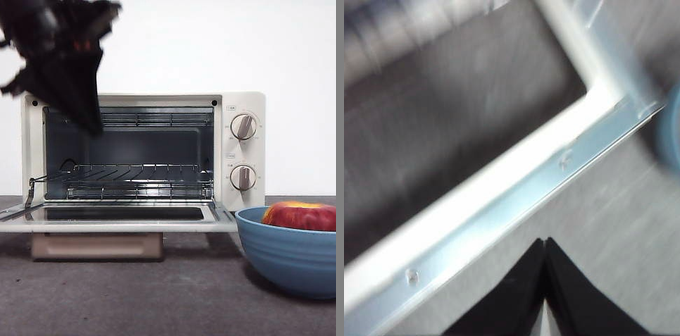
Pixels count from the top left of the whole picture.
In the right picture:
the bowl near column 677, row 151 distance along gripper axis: 13.1 cm
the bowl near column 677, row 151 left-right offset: right by 10.1 cm
